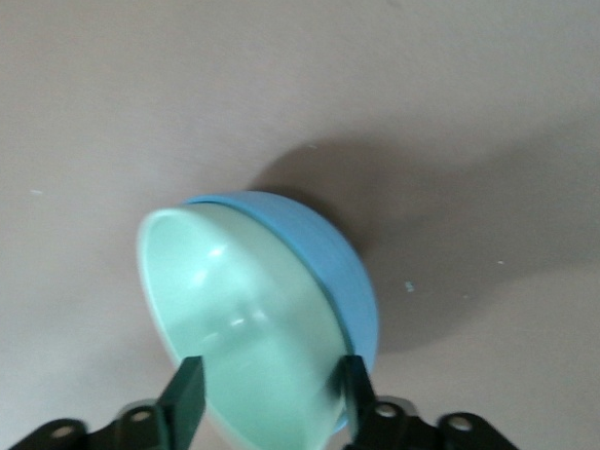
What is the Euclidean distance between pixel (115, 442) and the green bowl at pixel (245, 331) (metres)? 0.11
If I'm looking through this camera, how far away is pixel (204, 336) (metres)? 0.21
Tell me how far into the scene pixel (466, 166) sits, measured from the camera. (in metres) 0.19
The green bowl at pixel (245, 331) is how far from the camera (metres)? 0.21
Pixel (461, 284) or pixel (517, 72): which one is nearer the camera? pixel (517, 72)
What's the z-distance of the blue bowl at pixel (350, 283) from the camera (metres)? 0.17
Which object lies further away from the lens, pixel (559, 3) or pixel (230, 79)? pixel (230, 79)
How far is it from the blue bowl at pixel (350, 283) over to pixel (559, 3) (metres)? 0.14
